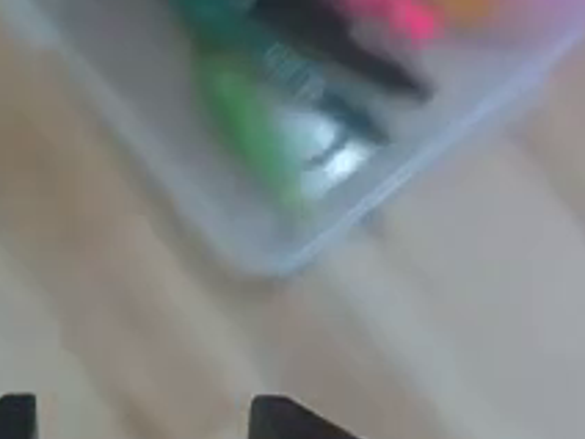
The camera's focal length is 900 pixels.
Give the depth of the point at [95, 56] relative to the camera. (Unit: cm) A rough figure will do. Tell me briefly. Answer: Relative to the camera, the point at [95, 56] sits at a depth of 29 cm.
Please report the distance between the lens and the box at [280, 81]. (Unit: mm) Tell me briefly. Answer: The box at [280, 81] is at a depth of 297 mm.
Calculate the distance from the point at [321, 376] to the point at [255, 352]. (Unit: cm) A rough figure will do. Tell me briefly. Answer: The distance separating the point at [321, 376] and the point at [255, 352] is roughly 2 cm.
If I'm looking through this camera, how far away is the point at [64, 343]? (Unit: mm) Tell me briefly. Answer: The camera sees the point at [64, 343] at a depth of 277 mm.
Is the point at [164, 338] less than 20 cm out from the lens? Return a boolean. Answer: false
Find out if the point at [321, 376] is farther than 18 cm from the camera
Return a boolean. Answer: true
